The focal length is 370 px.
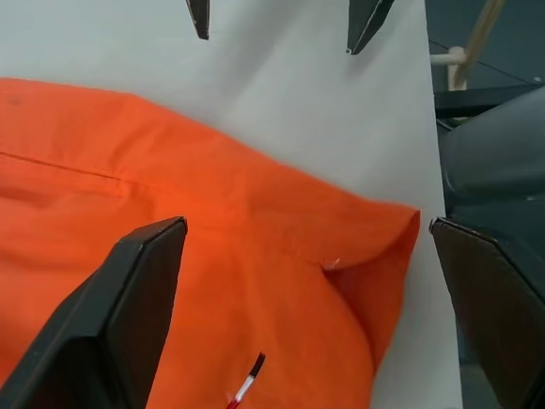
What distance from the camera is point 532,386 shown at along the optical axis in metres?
0.062

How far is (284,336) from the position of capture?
16.4cm

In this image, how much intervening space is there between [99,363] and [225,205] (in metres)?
0.135

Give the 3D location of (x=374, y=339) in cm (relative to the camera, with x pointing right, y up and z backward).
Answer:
(4.6, -6.2, -16.7)

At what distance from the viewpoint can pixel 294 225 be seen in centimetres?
18.3

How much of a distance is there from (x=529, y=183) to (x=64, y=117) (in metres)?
0.377

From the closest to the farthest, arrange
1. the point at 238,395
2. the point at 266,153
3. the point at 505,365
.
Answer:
the point at 505,365
the point at 238,395
the point at 266,153

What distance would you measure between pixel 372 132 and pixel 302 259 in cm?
8.8

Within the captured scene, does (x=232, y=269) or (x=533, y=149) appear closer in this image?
(x=232, y=269)

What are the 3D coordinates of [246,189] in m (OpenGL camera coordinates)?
(-0.013, 0.008, -0.190)

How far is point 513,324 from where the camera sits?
0.067 meters

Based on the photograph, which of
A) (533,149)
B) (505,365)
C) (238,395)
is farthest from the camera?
(533,149)

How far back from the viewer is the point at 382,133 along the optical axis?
0.701 feet

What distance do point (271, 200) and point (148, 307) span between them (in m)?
0.120

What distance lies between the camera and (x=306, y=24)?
250 millimetres

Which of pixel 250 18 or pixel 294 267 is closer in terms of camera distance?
pixel 294 267

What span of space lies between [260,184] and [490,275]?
0.129 meters

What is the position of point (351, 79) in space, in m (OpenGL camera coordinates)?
(0.049, 0.077, -0.230)

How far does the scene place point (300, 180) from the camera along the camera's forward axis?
0.193 meters

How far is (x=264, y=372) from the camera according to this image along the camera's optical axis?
159 millimetres

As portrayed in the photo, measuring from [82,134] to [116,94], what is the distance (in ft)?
0.105

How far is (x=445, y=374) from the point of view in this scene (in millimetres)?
164

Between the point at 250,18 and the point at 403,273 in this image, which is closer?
the point at 403,273
